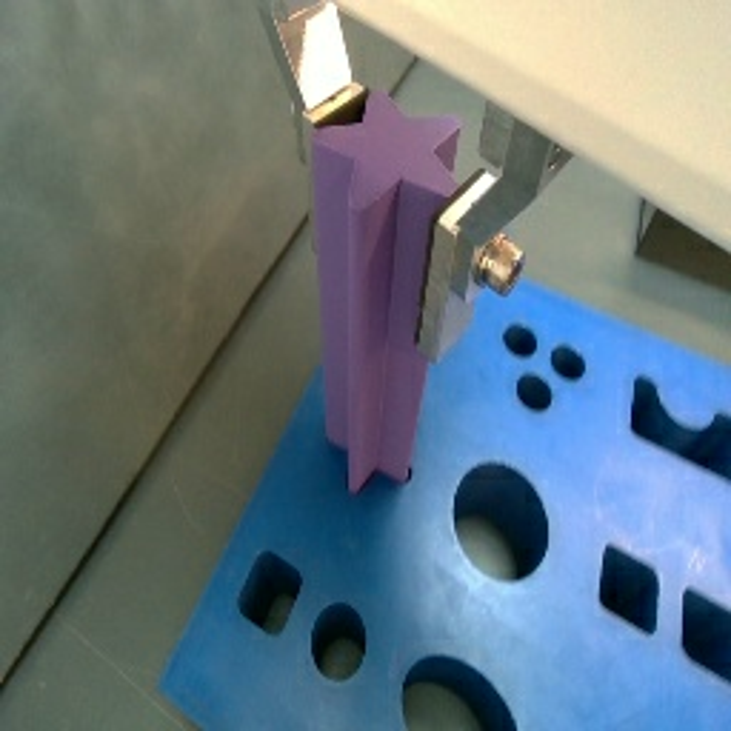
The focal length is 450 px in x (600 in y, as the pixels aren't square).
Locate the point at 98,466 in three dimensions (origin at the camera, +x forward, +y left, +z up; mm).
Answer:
(257, 150, -43)

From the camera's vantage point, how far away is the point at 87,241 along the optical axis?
0.256 meters

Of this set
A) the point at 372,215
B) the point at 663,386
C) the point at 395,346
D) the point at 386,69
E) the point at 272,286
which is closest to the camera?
the point at 372,215

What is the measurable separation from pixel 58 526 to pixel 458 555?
8.35 inches

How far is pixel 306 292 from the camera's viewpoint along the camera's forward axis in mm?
346

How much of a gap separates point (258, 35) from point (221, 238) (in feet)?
0.441

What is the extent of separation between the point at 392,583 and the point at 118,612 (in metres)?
0.155

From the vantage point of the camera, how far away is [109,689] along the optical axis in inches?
8.83

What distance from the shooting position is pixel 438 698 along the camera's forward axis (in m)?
0.213

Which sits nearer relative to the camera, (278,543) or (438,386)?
(278,543)

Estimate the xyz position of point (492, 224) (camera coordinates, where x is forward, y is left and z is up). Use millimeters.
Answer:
(108, -33, 26)

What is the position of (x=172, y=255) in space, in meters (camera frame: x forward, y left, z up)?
(0.294, 0.122, 0.056)

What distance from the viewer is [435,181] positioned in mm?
123

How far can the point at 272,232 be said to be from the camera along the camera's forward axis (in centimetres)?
35.8

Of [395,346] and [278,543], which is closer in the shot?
[395,346]

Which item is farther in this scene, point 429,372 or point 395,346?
point 429,372

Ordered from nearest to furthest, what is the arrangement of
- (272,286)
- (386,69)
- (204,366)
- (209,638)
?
(209,638) → (204,366) → (272,286) → (386,69)

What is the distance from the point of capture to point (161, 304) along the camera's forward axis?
0.287 meters

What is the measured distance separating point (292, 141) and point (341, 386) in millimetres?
247

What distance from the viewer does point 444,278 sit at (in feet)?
0.403

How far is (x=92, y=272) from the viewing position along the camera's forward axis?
0.257m

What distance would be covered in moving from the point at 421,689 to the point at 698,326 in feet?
0.913

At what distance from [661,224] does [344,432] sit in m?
0.283
